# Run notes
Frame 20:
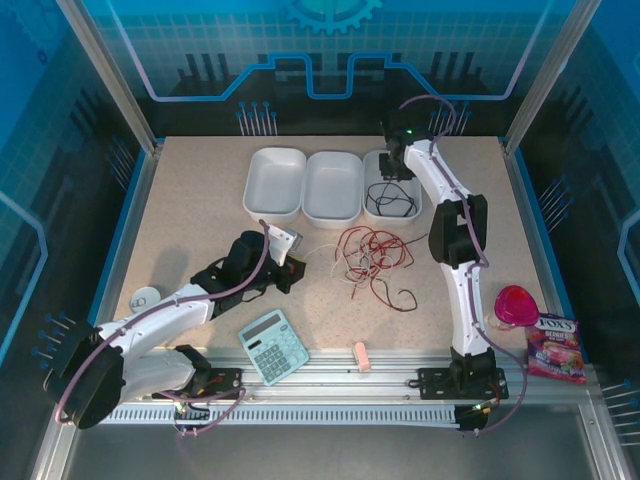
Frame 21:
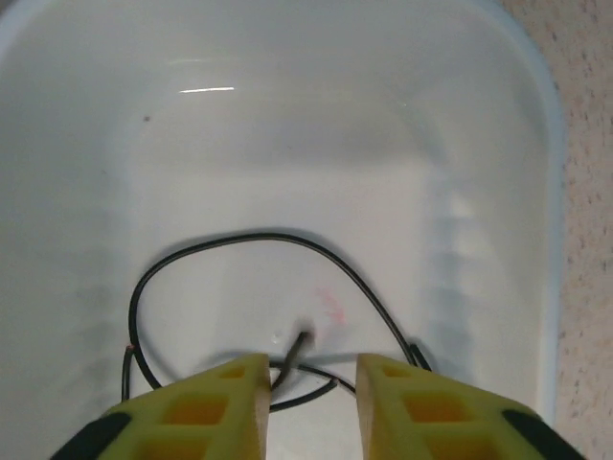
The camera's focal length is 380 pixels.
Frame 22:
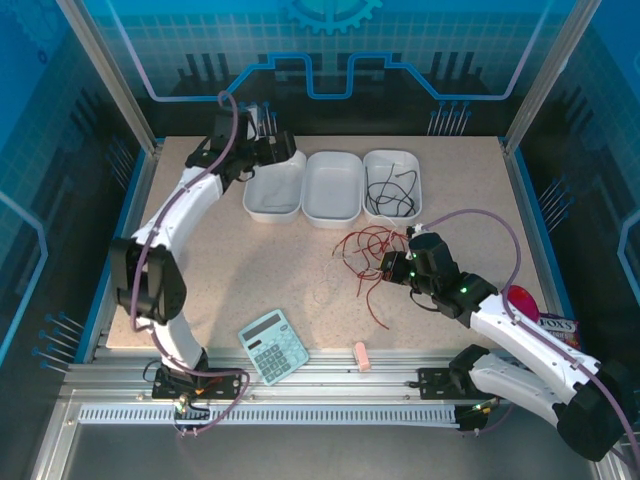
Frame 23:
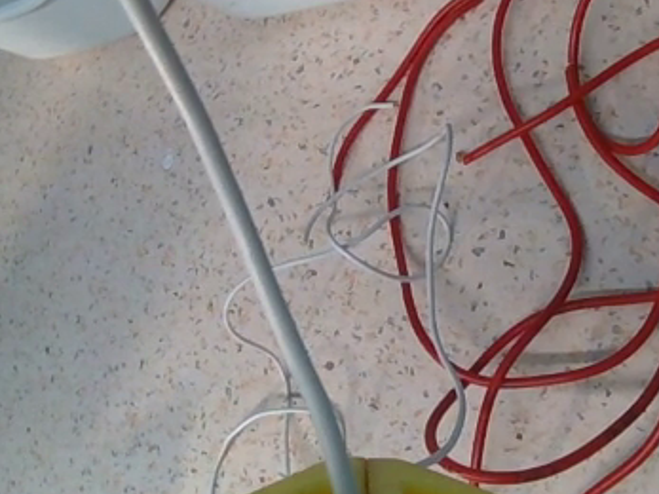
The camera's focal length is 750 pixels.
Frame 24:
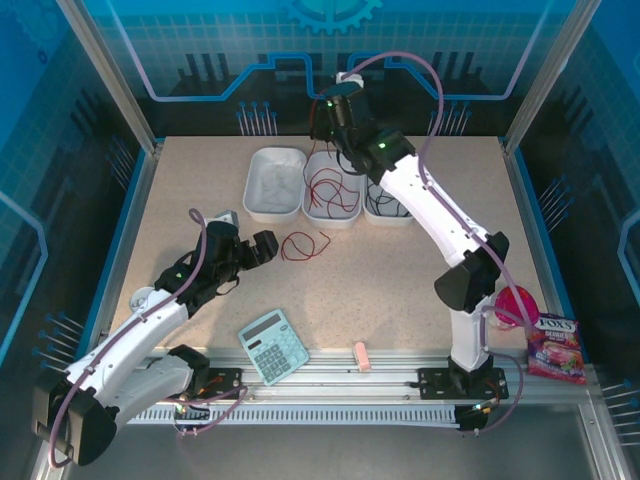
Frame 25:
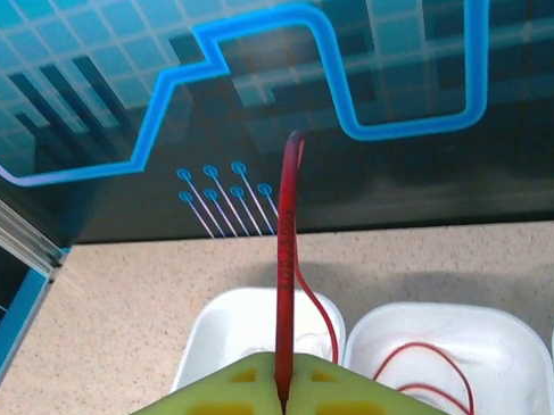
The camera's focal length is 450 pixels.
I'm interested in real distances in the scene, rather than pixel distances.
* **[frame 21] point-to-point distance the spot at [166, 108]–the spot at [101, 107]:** 3 centimeters
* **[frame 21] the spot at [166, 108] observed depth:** 15 centimeters
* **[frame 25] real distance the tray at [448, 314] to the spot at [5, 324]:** 64 centimeters
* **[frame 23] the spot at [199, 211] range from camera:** 34 centimeters
